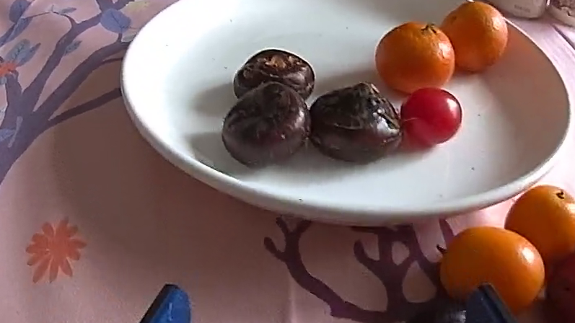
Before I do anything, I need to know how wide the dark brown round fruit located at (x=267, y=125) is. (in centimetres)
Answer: 4.0 centimetres
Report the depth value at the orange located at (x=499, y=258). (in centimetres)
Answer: 15.2 centimetres, roughly.
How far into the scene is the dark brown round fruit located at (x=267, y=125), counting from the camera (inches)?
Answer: Somewhere near 7.6 inches.
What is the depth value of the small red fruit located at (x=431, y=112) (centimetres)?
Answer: 21.2 centimetres from the camera.
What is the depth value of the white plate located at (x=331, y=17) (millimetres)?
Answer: 322 millimetres from the camera.
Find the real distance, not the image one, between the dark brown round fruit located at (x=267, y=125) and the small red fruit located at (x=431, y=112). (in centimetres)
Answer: About 8.0 centimetres apart.
